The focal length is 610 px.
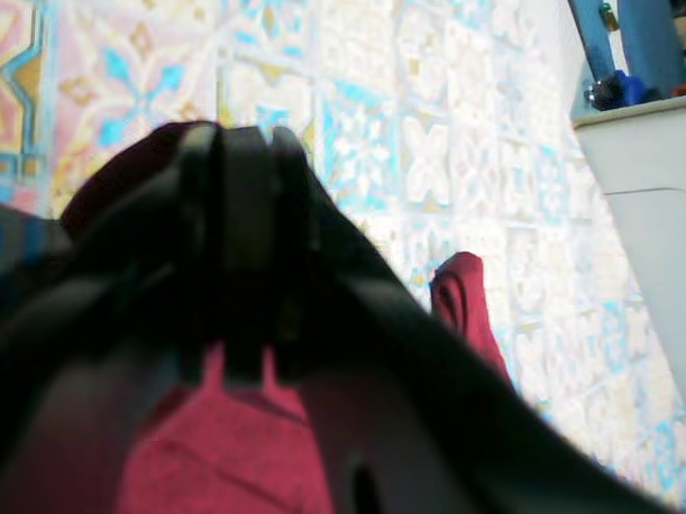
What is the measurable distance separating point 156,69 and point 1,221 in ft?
0.359

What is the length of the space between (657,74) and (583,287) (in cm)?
61.3

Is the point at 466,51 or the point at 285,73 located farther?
the point at 466,51

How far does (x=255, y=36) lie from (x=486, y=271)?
0.304m

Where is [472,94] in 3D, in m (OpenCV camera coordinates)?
(0.114, -0.148, 0.568)

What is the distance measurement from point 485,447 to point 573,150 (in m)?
0.774

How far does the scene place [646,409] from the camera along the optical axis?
899mm

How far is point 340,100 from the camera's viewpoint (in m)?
0.404

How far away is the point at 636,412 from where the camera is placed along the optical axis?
861 millimetres

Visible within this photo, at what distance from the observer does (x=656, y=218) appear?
0.836m

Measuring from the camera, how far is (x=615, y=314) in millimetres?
827

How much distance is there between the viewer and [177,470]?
0.249m

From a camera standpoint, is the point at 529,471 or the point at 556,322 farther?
the point at 556,322

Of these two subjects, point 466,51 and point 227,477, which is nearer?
point 227,477

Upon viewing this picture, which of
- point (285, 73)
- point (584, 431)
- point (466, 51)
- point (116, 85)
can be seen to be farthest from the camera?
point (584, 431)

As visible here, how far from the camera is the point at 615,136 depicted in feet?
2.540

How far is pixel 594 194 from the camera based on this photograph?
817 millimetres

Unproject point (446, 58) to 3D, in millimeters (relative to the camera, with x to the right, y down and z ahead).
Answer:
(86, -171, 534)

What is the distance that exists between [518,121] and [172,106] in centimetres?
44.6

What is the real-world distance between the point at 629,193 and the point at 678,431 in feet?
1.328

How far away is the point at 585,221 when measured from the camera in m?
0.782

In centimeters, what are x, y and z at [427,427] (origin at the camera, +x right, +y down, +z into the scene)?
(0.8, 1.7, 6.5)

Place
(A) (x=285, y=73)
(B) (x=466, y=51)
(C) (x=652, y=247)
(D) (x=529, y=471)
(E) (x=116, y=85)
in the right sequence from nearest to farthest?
(D) (x=529, y=471) → (E) (x=116, y=85) → (A) (x=285, y=73) → (B) (x=466, y=51) → (C) (x=652, y=247)
